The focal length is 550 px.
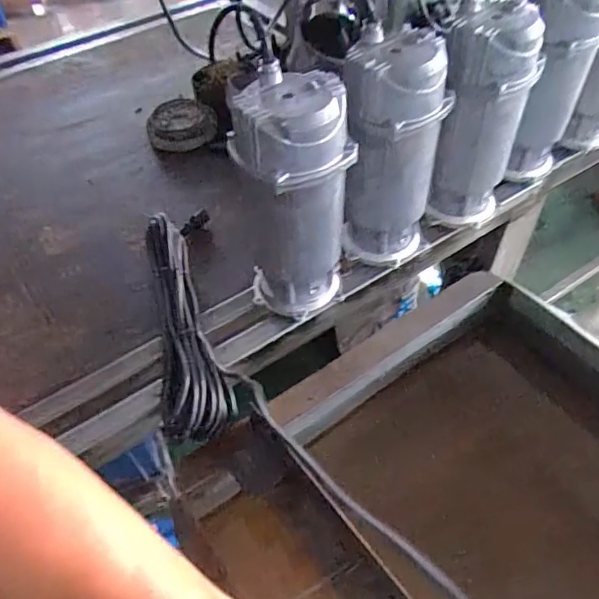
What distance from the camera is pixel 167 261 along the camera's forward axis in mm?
809

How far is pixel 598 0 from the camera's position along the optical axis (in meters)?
0.756

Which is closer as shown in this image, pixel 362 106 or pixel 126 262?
pixel 362 106

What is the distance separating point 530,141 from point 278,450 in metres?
0.652

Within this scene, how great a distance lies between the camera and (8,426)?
1.008 ft

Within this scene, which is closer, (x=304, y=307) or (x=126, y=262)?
(x=304, y=307)

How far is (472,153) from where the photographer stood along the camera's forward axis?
2.600 ft

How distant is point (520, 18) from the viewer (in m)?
0.725

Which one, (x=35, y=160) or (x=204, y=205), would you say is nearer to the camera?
(x=204, y=205)

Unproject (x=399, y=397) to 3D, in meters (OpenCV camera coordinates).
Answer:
(0.149, 0.146, 0.812)

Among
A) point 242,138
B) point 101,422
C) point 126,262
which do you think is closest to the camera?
point 242,138

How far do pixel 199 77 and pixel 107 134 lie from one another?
22.3 centimetres

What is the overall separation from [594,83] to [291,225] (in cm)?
61.8

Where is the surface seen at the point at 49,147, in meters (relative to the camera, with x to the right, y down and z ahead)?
(-0.524, -0.318, 1.157)

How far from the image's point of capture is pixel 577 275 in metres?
1.679

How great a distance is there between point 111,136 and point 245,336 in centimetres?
63.8

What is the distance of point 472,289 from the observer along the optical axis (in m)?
0.817

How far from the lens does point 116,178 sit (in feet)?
3.317

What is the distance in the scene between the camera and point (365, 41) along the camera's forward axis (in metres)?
0.690

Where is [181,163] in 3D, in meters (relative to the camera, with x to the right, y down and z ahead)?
(-0.238, -0.273, 1.114)

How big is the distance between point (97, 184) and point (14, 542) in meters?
0.837

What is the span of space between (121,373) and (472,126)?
58.4 cm

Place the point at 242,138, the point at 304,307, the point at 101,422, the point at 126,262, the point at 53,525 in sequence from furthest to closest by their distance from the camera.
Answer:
the point at 126,262 → the point at 304,307 → the point at 101,422 → the point at 242,138 → the point at 53,525
